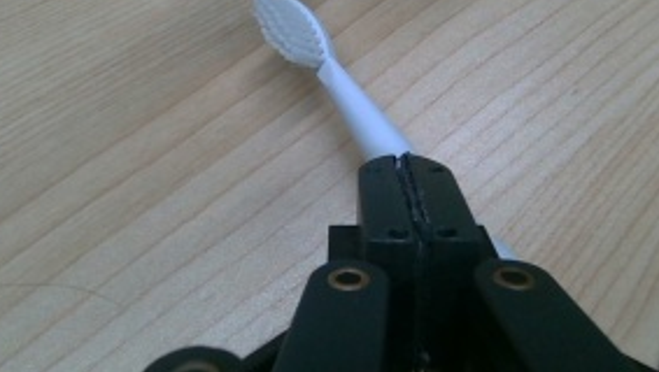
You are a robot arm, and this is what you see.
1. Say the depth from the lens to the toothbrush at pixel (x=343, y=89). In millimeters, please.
132 mm
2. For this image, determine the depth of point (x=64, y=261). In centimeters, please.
12.5 cm
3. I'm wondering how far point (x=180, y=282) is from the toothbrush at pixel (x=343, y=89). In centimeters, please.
6.3 cm
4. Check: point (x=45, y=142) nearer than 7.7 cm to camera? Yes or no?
No
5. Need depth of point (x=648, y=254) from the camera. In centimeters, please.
12.2 cm
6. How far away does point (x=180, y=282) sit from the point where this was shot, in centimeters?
12.2 cm
